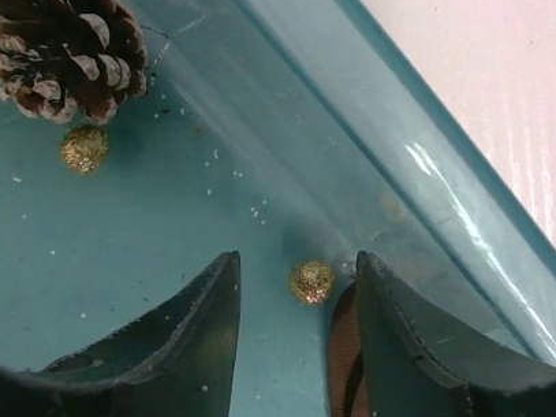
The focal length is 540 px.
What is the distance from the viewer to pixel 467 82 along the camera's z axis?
16.4 cm

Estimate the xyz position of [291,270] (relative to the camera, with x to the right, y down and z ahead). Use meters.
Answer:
(0.004, 0.019, 0.168)

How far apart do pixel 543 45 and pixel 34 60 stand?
5.74 inches

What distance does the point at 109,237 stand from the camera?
6.46 inches

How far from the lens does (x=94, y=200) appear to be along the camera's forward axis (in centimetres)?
16.2

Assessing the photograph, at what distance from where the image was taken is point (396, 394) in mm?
84

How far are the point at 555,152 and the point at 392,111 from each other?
0.056m

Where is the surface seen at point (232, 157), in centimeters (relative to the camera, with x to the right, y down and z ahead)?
(-1.3, -1.5, 16.2)

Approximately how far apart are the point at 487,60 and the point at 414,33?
2.5 centimetres

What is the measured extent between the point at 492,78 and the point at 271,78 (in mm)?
69

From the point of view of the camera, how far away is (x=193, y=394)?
0.085 meters

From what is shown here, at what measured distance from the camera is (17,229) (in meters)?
0.162

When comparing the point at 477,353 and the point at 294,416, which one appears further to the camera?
the point at 294,416

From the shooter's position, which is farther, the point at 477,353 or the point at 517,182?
the point at 517,182

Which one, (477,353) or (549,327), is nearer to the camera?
(477,353)

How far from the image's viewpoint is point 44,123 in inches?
6.19

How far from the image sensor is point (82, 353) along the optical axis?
0.085 m

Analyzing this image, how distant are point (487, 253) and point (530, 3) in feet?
0.262

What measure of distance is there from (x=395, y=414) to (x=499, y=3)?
0.133 m

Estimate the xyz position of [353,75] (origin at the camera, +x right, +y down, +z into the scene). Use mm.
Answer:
(23, -40, 161)

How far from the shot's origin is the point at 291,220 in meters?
0.166
